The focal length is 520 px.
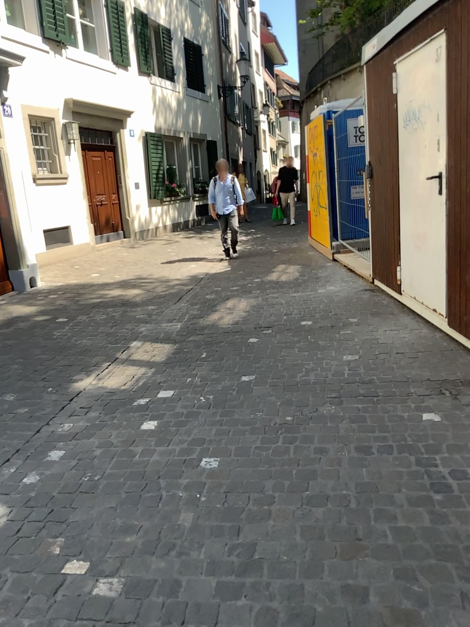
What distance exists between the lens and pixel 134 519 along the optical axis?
220cm

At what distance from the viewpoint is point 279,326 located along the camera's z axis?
4.78m

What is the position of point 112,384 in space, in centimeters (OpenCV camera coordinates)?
(-90, 53, 376)

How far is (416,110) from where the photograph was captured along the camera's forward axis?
4.04m

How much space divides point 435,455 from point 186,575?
51.0 inches

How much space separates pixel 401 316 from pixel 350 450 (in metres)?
2.44

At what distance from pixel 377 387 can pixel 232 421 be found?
0.96m

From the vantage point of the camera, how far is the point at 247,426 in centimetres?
292

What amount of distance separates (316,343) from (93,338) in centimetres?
215

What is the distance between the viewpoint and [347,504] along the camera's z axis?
215cm

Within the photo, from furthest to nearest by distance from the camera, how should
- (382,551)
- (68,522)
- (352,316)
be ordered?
1. (352,316)
2. (68,522)
3. (382,551)

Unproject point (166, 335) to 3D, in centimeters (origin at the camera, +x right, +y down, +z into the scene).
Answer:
(-65, 22, 484)

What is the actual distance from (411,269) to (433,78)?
147cm

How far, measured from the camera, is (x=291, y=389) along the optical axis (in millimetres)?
3344

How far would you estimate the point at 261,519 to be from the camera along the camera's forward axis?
212 centimetres

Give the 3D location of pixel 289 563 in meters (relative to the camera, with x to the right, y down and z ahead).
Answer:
(0.19, 0.91, 1.87)

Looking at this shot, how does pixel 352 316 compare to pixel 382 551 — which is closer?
pixel 382 551

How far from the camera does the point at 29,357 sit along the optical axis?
448cm

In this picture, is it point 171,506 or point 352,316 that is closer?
point 171,506

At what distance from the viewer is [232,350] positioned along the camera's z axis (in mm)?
4230

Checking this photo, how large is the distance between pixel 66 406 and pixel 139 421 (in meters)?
0.64

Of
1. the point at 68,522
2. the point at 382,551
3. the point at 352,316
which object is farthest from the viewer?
the point at 352,316
